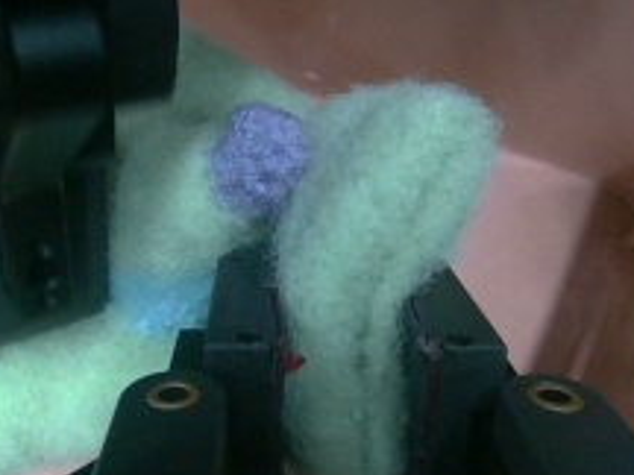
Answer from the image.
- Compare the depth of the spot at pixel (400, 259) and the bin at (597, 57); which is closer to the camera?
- the spot at pixel (400, 259)
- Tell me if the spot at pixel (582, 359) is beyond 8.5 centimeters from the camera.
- yes
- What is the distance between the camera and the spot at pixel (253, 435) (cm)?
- ~7.5 centimeters
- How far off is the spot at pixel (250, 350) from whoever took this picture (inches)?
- ~2.9 inches
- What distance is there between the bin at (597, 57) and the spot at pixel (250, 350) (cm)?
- ~8.7 centimeters
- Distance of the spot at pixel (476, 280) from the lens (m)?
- ~0.159 meters
